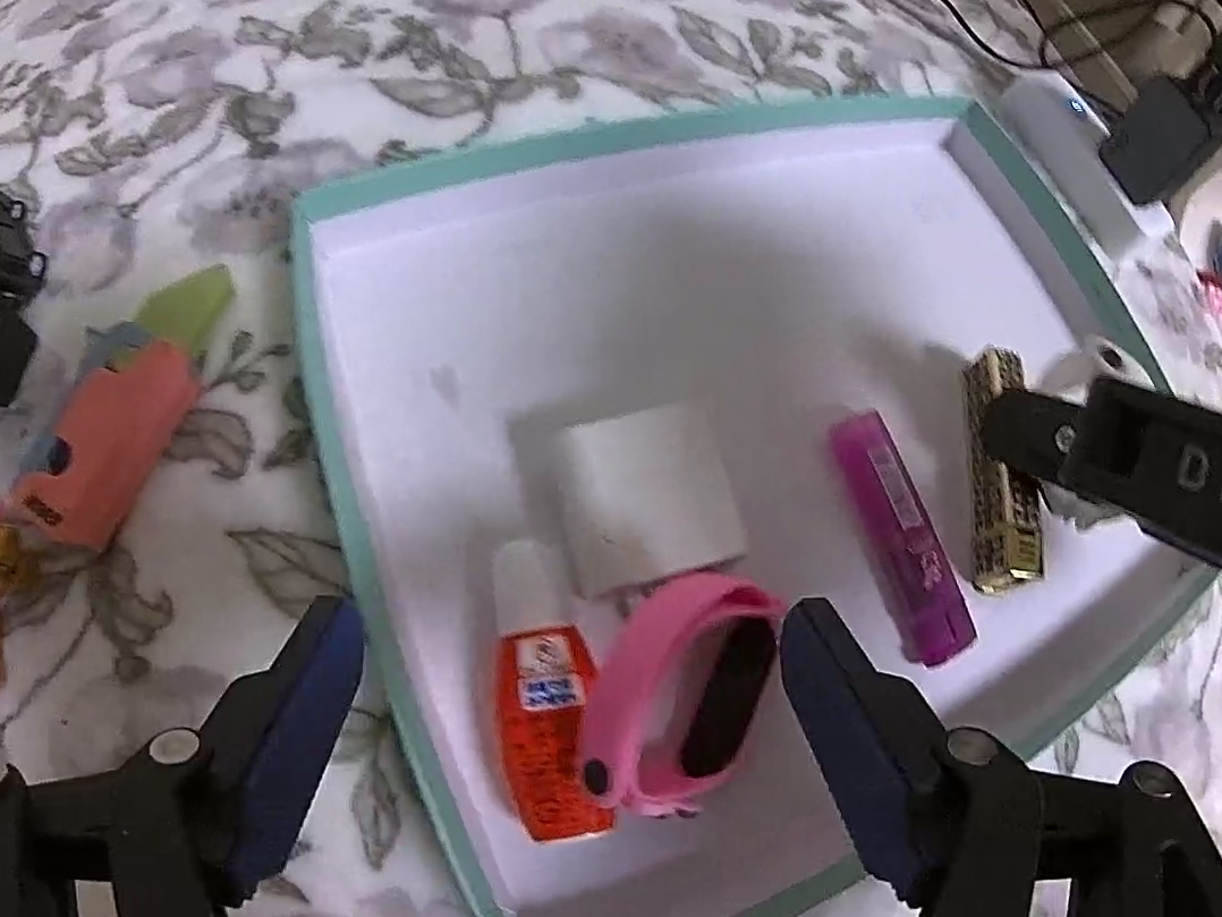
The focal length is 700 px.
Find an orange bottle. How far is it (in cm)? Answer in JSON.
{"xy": [549, 727], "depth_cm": 14.8}
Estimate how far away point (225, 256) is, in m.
0.217
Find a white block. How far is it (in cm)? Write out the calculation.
Location: (645, 500)
Endpoints: (561, 520), (727, 474)
Apparent size = √((727 − 561)² + (520 − 474)²) = 172 px
Real size ≈ 4.3 cm
Depth = focal length × real size ÷ apparent size = 700 × 4.3 ÷ 172 = 17.5 cm
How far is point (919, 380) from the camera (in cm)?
21.8
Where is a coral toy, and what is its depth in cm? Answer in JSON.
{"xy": [118, 443], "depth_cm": 16.8}
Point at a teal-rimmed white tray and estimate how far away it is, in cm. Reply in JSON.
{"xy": [1036, 217], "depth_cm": 24.2}
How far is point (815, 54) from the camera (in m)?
0.289
